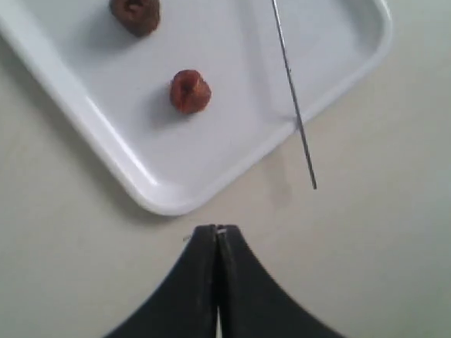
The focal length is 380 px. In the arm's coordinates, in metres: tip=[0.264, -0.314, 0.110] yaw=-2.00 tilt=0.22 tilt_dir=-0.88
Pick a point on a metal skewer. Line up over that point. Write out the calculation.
Metal skewer: at (274, 7)
Going straight down, the gripper lands at: (196, 172)
Error right in the image ≈ 0.049 m
Error up in the image ≈ 0.100 m
Image right, in the arm's axes = (cos(yaw), sin(yaw)) = (cos(-2.00), sin(-2.00)) = (-0.416, -0.909)
Image up, in the arm's axes = (-sin(yaw), cos(yaw)) = (0.909, -0.416)
Move = error right · image right + error up · image up = 0.049 · (-0.416, -0.909) + 0.100 · (0.909, -0.416) = (0.071, -0.086) m
Goal = tip + move = (0.264, -0.314) + (0.071, -0.086) = (0.335, -0.400) m
Length of the move = √(0.071² + (-0.086)²) = 0.112 m
Lined up to begin with (within 0.02 m)? 0.112 ≥ 0.02, so no
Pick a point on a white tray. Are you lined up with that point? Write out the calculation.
White tray: at (106, 77)
Going straight down, the gripper lands at: (196, 172)
Error right in the image ≈ -0.053 m
Error up in the image ≈ 0.058 m
Image right, in the arm's axes = (cos(yaw), sin(yaw)) = (cos(-2.00), sin(-2.00)) = (-0.416, -0.909)
Image up, in the arm's axes = (-sin(yaw), cos(yaw)) = (0.909, -0.416)
Move = error right · image right + error up · image up = -0.053 · (-0.416, -0.909) + 0.058 · (0.909, -0.416) = (0.075, 0.024) m
Goal = tip + move = (0.264, -0.314) + (0.075, 0.024) = (0.339, -0.290) m
Length of the move = √(0.075² + 0.024²) = 0.079 m
Lined up (within 0.02 m)? 0.079 ≥ 0.02, so no
